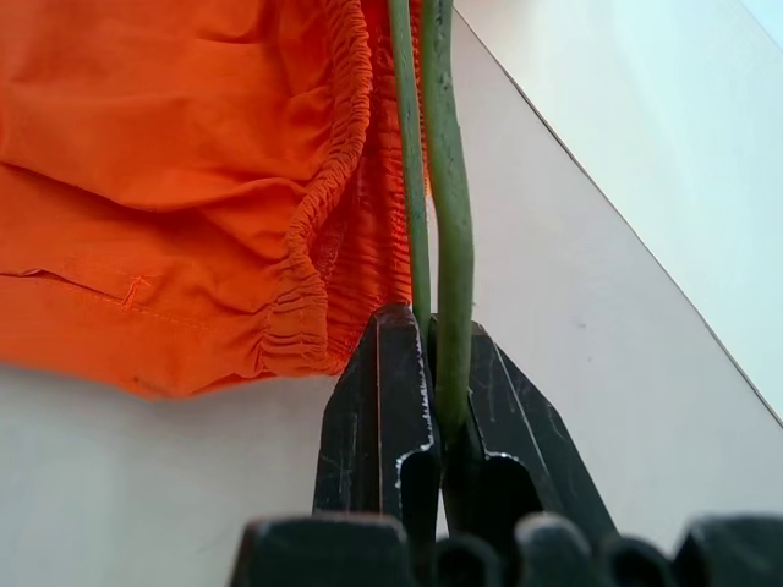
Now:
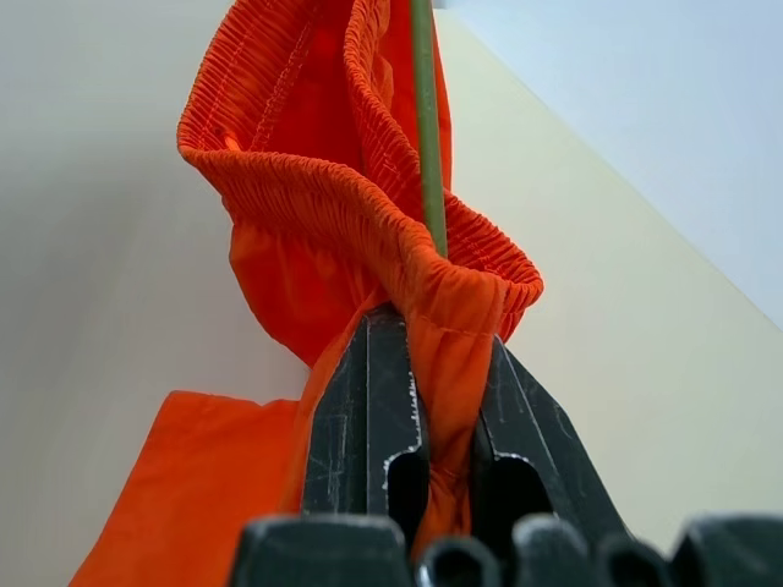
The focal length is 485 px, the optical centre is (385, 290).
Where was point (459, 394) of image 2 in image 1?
moved
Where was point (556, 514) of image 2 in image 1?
on the gripper
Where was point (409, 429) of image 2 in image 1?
on the gripper
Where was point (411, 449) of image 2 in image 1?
on the gripper
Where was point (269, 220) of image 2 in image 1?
moved
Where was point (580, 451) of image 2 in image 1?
on the gripper
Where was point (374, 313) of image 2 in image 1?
on the gripper
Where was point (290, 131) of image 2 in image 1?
out of view
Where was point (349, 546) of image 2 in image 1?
on the gripper
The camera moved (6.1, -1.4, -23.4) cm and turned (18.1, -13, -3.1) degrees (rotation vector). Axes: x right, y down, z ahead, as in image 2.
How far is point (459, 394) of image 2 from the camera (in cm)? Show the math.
Match in image 1: it moved, so can't triangulate
Depth ≈ 6.5 cm
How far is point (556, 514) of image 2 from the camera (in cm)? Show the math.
Match in image 1: it moves with the camera, so can't triangulate
Depth ≈ 5.6 cm
